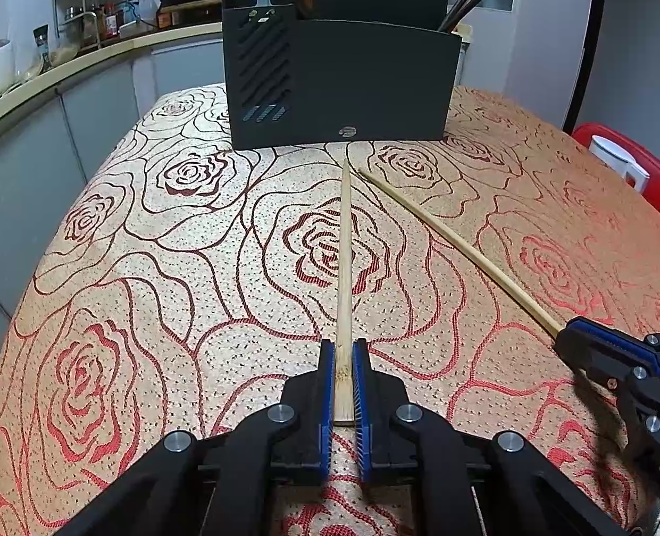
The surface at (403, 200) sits 21 centimeters from the camera.
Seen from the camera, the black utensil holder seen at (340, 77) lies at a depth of 24 centimeters.
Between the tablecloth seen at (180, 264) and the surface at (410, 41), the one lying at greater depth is the surface at (410, 41).
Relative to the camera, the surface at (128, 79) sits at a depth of 82 centimeters.
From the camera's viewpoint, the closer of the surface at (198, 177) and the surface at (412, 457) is the surface at (412, 457).
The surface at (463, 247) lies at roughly 18 centimeters from the camera.
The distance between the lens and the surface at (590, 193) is 26 centimeters.
